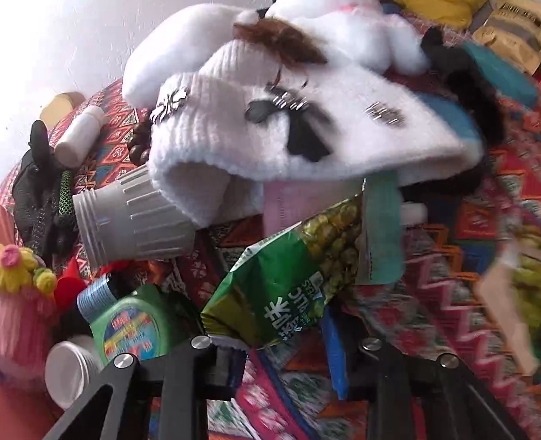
**i need the depth for the white knitted hat @ [284, 137]
[A] 10.9 cm
[B] 22.8 cm**
[A]

**Of the surface at [338, 229] and the green bottle @ [130, 324], which is a longer way from the camera?
[A] the green bottle @ [130, 324]
[B] the surface at [338, 229]**
[A]

**Depth reading at the grey ribbed cup @ [135, 217]?
[A] 11.4 cm
[B] 8.0 cm**
[A]

**Which one is closer up, the surface at [327, 67] or the surface at [180, 186]?
[A] the surface at [327, 67]
[B] the surface at [180, 186]**
[B]

**The surface at [497, 298] is how far from the camera?
[A] 6.1 cm
[B] 10.4 cm**
[B]

**What's the distance to the surface at [412, 107] from the camera position?
[A] 26.5 cm
[B] 13.8 cm**
[B]

